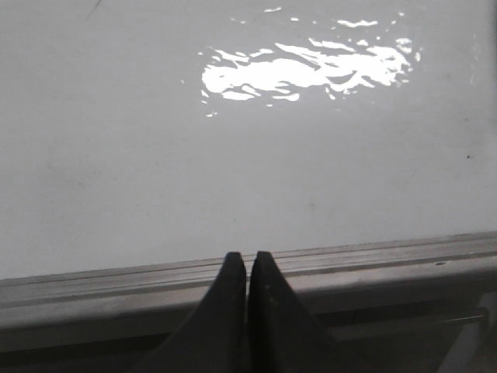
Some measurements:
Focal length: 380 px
Operator: left or right of the jaws: the whiteboard @ x=139, y=155
Robot: left
Operator: Give the straight-line distance between the grey frame strip @ x=100, y=279 and the tool tip. In centimetres, please. Leave out the unit.
Robot: 6.9
Operator: What forward advance puts the fingertips level with the whiteboard @ x=139, y=155 in centimetres? Leave out the unit.
Robot: 6.0
Operator: Looking at the wrist camera feed, what's the up/down separation between the whiteboard @ x=139, y=155 and the gripper's pointing line in centimetres?
Robot: 2.0 up
